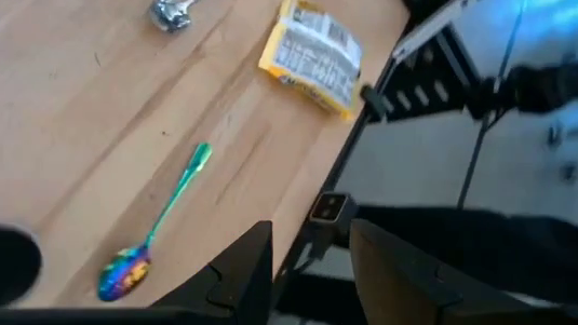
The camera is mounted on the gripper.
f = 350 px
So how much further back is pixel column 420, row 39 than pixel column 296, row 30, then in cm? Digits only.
16.9
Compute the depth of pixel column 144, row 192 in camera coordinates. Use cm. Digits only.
32.0
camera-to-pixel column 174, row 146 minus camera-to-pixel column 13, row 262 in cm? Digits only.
9.2
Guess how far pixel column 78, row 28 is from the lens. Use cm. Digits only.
29.7
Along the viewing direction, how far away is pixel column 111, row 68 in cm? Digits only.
31.2
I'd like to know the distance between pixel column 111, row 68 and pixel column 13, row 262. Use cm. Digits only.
17.8
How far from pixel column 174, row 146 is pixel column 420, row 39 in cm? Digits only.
45.5
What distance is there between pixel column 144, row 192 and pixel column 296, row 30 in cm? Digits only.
25.6
